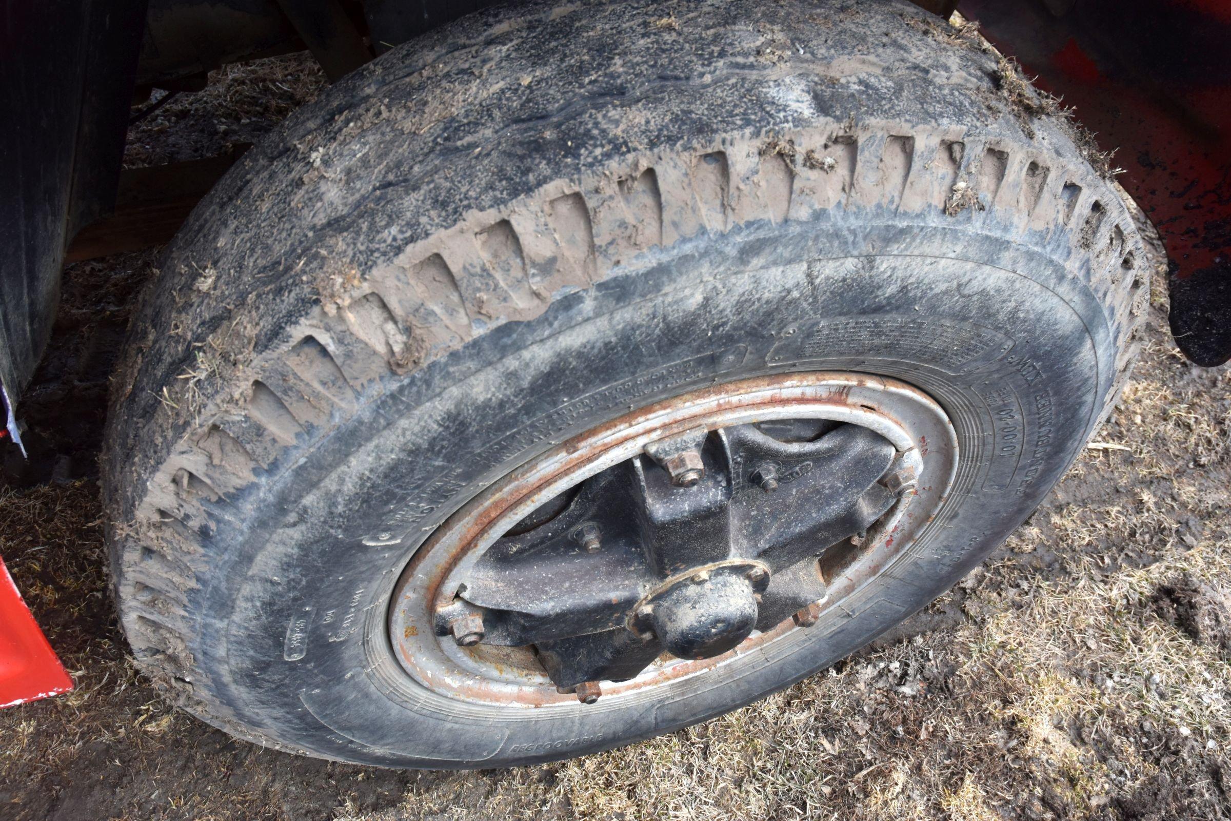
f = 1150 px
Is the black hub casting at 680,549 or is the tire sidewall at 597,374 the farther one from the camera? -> the black hub casting
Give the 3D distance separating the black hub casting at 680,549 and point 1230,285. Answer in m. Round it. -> 0.61 m
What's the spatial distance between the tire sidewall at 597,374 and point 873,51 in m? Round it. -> 0.35 m
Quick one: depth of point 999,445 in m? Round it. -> 1.12 m
